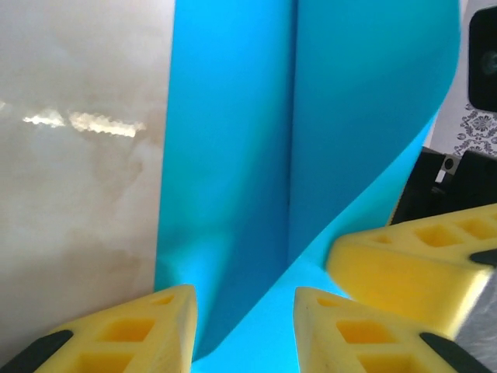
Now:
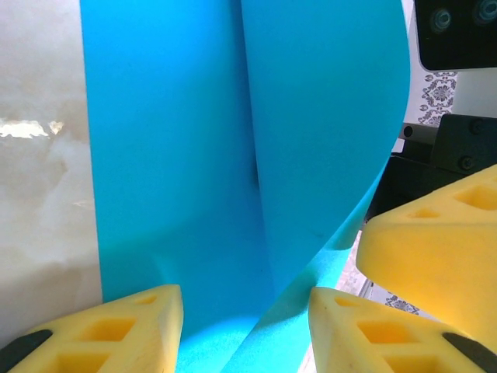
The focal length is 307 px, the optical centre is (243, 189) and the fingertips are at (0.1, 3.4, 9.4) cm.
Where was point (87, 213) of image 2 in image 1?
[152, 208]
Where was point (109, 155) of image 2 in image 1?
[177, 160]
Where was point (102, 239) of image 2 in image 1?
[161, 233]
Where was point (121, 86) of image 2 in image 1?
[195, 99]
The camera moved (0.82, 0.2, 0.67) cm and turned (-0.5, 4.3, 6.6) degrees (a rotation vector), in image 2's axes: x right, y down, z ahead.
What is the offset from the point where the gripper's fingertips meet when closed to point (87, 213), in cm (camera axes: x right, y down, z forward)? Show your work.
Same point in image 1: (152, 208)
Lens distortion: small
With the camera's turn undone = (152, 208) rotated by (0.5, -4.3, -6.6) degrees = (129, 218)
Shift in x = 129 − 87 = 42 px
Pixels from centre = 129 − 243 = -114 px
Depth = (focal length × move right − pixels from centre × move ahead) / shift = (307 × 0.82 − (-114) × 0.67) / 42 = (251.74 − (-76.38)) / 42 = 328.12 / 42 = 7.8 cm
Right of the camera = (x − centre x) × depth / focal length = (87 − 243) × 7.8 / 307 = -4.0 cm
Down from the camera = (y − centre y) × depth / focal length = (213 − 189) × 7.8 / 307 = 0.6 cm
From the fingertips = (right, down, depth) − fingertips = (-4.0, 0.6, 7.8) − (0.1, 3.4, 9.4) = (-4.1, -2.8, -1.6) cm
Between the fingers? no
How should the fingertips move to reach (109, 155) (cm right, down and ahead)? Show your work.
Same point in image 1: (177, 160)
Lens distortion: small
With the camera's turn undone = (177, 160) rotated by (0.5, -4.3, -6.6) degrees = (149, 166)
Shift in x = 149 − 109 = 40 px
Pixels from centre = 149 − 243 = -94 px
Depth = (focal length × move right − pixels from centre × move ahead) / shift = (307 × 0.82 − (-94) × 0.67) / 40 = (251.74 − (-62.98)) / 40 = 314.72 / 40 = 7.9 cm
Right of the camera = (x − centre x) × depth / focal length = (109 − 243) × 7.9 / 307 = -3.4 cm
Down from the camera = (y − centre y) × depth / focal length = (155 − 189) × 7.9 / 307 = -0.9 cm
From the fingertips = (right, down, depth) − fingertips = (-3.4, -0.9, 7.9) − (0.1, 3.4, 9.4) = (-3.5, -4.3, -1.5) cm
Between the fingers? no
